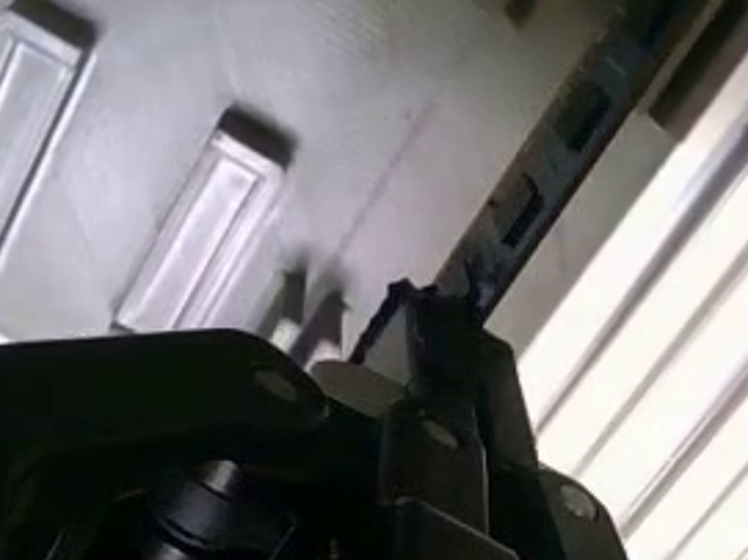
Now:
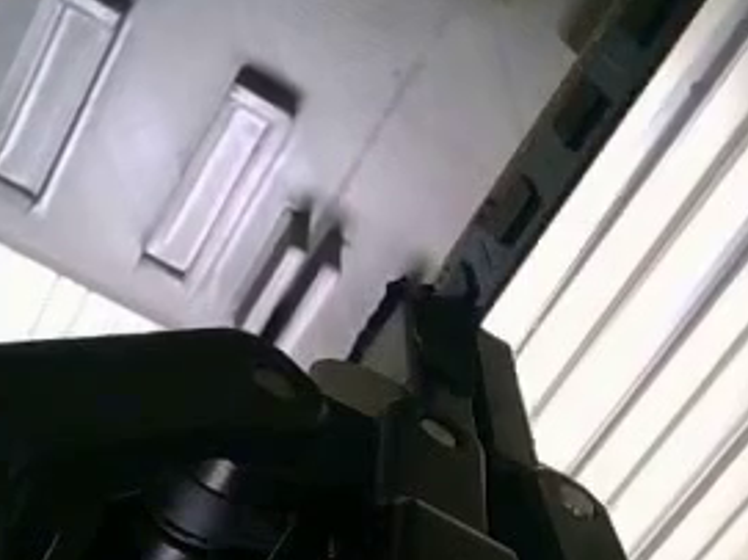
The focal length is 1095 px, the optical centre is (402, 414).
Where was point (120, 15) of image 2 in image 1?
[82, 51]
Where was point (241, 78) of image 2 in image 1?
[225, 123]
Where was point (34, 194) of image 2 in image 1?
out of view
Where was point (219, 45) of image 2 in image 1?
[198, 85]
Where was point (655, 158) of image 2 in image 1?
[703, 211]
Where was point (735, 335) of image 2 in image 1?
out of view
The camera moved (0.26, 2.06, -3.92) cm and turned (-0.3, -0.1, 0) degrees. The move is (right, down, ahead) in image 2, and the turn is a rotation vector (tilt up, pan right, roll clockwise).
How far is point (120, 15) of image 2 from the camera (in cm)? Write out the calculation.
Match in image 1: (82, 51)
Lens distortion: small
With the camera's turn undone = (82, 51) rotated by (0.3, 0.1, 0) degrees = (84, 45)
Shift in x = 84 - 120 = -36 px
Pixels from centre = 84 - 402 = -318 px
Depth = (focal length · move right - pixels from centre · move ahead) / shift = (1095 · 0.26 - (-318) · (-3.92)) / (-36) = (284.7 - 1246.56) / (-36) = -961.86 / (-36) = 26.7 cm
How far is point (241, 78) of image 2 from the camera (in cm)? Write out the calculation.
Match in image 1: (225, 123)
Lens distortion: small
With the camera's turn undone = (225, 123) rotated by (0.3, 0.1, 0) degrees = (227, 117)
Shift in y = 117 - 78 = 39 px
Pixels from centre = 117 - 414 = -297 px
Depth = (focal length · move down - pixels from centre · move ahead) / shift = (1095 · 2.06 - (-297) · (-3.92)) / 39 = (2255.7 - 1164.24) / 39 = 1091.46 / 39 = 28.0 cm
